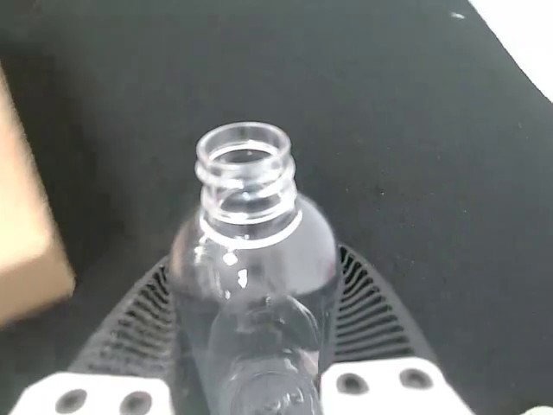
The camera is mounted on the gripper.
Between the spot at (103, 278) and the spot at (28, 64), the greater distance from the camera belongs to the spot at (28, 64).
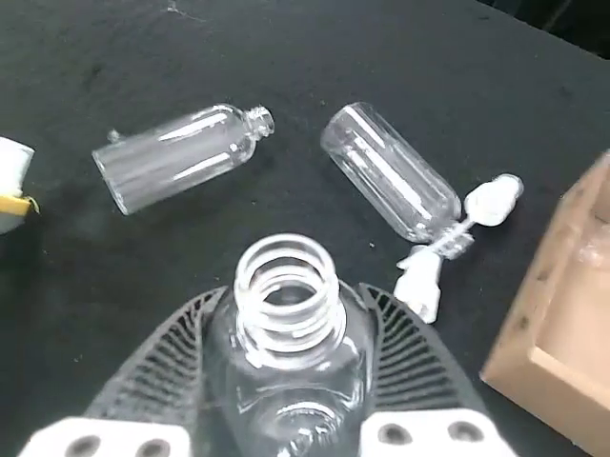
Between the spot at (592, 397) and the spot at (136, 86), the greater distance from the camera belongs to the spot at (136, 86).
